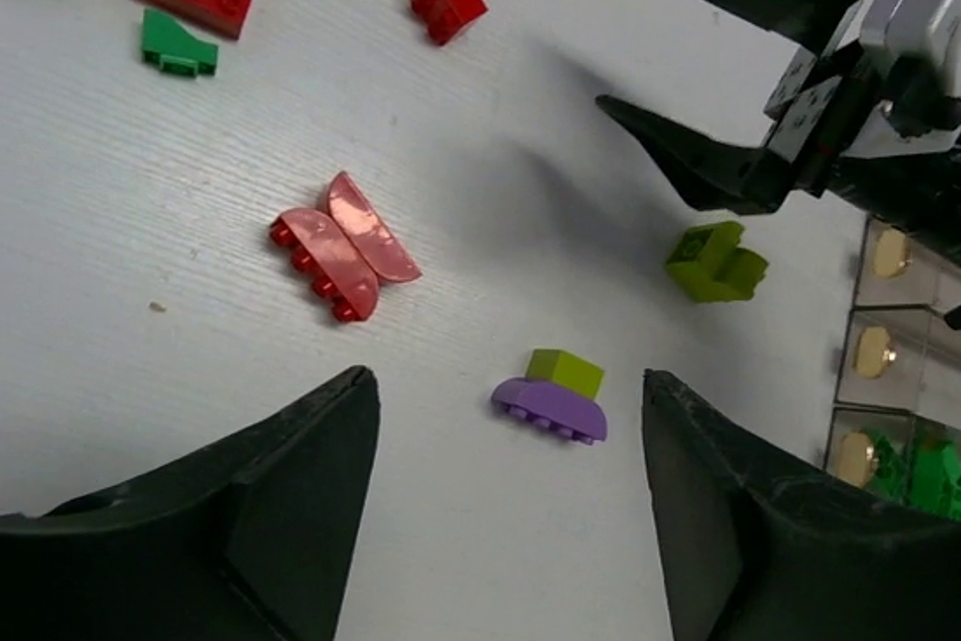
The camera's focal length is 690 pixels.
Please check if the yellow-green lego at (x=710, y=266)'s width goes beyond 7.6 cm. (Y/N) N
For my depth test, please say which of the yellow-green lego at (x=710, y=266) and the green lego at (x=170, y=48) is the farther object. The yellow-green lego
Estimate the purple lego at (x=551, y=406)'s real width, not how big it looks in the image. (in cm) Around 2.5 cm
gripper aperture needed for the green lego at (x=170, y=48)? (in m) Around 0.022 m
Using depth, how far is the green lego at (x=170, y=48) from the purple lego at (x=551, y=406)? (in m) Around 0.256 m
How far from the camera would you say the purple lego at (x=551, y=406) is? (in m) Around 0.380 m
